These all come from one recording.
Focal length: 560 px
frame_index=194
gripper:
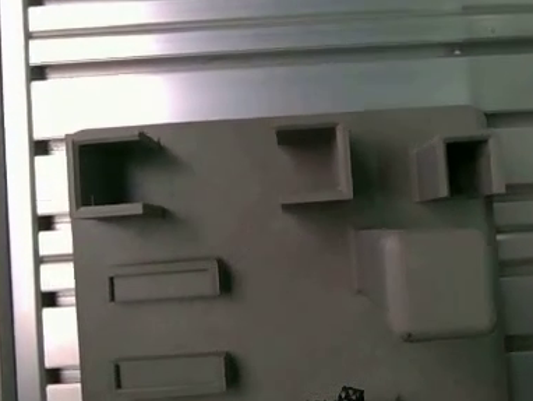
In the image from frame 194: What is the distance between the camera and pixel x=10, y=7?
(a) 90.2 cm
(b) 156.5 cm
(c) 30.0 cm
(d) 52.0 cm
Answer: c
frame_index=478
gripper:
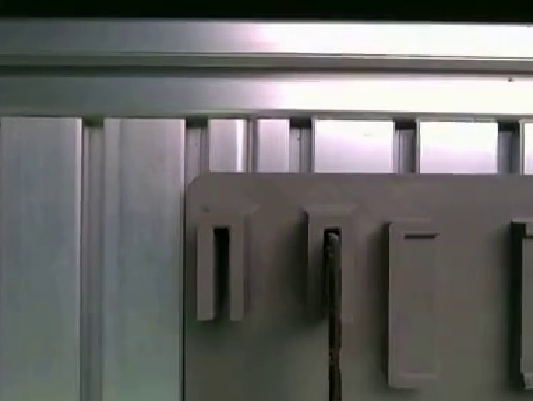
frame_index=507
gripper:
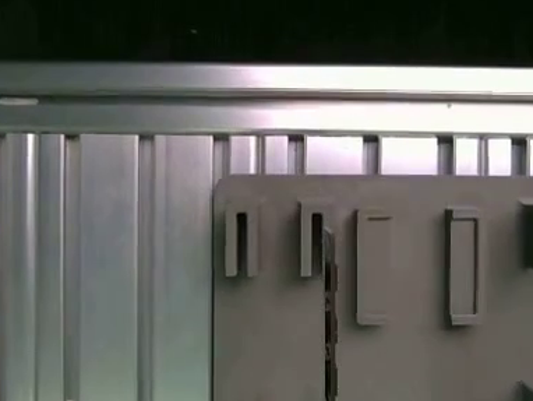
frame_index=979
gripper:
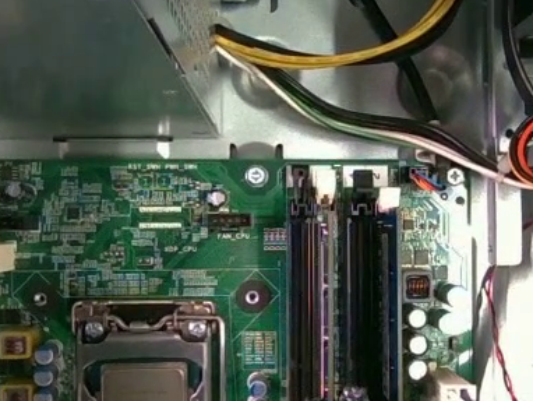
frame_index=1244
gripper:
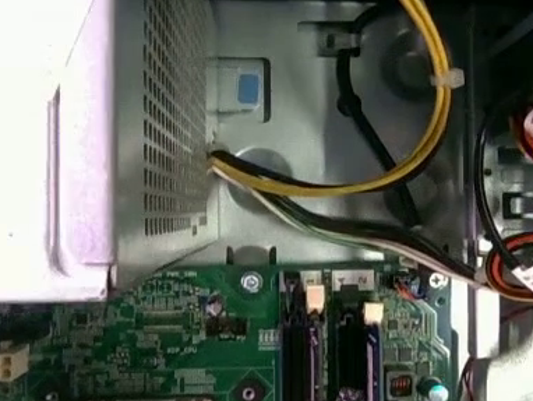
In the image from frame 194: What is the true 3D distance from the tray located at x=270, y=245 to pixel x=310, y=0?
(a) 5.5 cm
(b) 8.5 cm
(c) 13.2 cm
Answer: c
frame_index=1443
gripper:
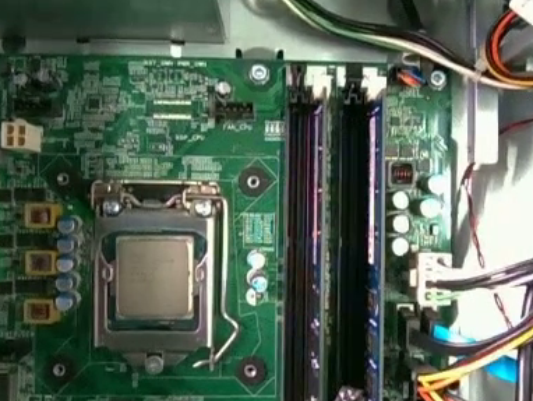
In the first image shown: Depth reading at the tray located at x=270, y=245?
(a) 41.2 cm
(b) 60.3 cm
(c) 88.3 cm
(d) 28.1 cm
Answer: d
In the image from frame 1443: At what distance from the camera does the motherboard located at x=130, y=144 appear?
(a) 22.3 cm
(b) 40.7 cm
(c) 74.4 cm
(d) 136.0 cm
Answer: a
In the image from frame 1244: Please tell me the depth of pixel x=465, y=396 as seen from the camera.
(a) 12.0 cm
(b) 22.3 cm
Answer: b
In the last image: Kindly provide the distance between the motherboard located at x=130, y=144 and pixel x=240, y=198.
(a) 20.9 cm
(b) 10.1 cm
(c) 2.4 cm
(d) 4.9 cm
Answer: d
